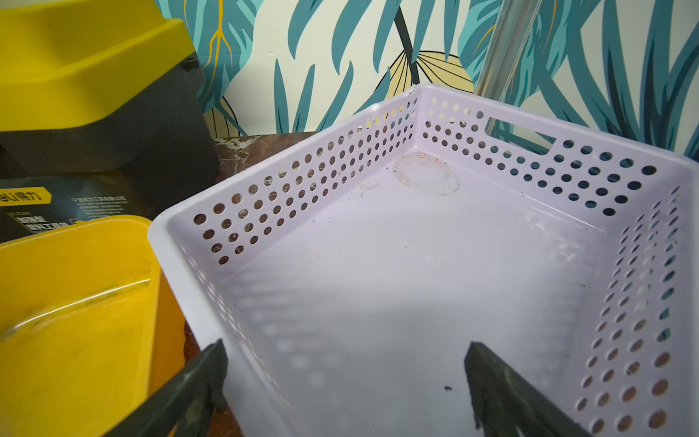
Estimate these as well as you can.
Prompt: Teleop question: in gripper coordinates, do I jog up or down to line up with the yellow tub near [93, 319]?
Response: Move down.

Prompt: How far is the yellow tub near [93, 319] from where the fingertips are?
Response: The gap is 0.228 m.

